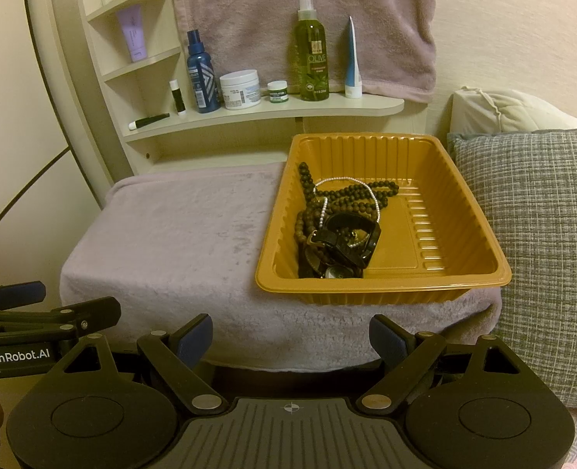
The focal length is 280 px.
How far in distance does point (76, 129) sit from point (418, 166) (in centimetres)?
68.0

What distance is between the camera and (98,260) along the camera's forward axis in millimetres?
350

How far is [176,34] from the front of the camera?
39.6 centimetres

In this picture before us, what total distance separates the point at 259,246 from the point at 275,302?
7.4 centimetres

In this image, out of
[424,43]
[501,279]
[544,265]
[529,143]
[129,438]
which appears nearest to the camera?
[129,438]

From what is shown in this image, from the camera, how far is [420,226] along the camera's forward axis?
32.4cm

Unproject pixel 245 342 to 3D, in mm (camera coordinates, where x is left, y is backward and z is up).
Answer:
(52, -332, -130)

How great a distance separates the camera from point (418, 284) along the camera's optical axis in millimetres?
199

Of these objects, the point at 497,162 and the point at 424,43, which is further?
the point at 424,43

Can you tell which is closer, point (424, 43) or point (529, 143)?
point (529, 143)

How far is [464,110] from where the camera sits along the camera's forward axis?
0.405 m

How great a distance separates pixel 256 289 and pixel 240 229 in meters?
0.096

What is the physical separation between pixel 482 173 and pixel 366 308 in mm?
251

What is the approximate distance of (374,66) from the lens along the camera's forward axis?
39.8cm

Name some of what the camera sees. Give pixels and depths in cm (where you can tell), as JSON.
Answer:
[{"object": "white jar", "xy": [240, 90], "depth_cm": 40.6}, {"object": "watch", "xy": [350, 237]}, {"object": "blue spray bottle", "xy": [203, 82], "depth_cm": 40.8}, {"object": "grey checked cushion", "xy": [543, 233], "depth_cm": 23.3}, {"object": "tall olive-green bottle", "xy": [311, 55], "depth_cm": 36.8}, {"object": "orange plastic tray", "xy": [466, 213], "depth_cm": 25.0}]

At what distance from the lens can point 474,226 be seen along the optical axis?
233 mm

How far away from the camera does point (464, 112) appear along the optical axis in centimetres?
40.5

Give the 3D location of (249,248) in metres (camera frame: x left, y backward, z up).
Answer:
(0.044, -0.329, -0.016)
